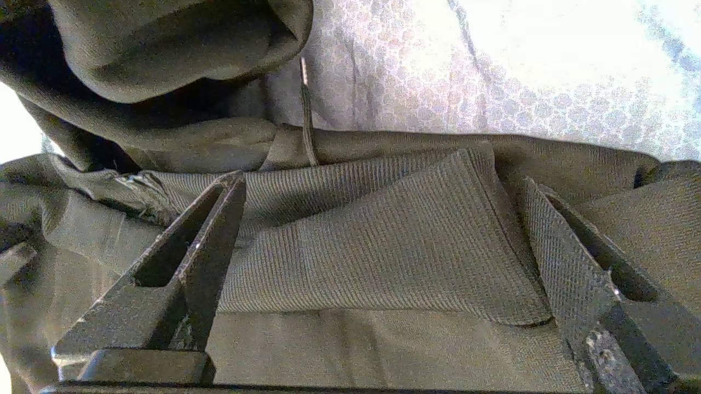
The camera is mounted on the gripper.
Input: farther from camera: the surface at <256, 296> or the surface at <562, 186>?
Output: The surface at <256, 296>
Input: Less than 4 inches between the lens and the surface at <586, 365>?
Output: Yes
Input: Of the surface at <547, 309> and the surface at <56, 169>, which has the smaller depth?
Output: The surface at <547, 309>
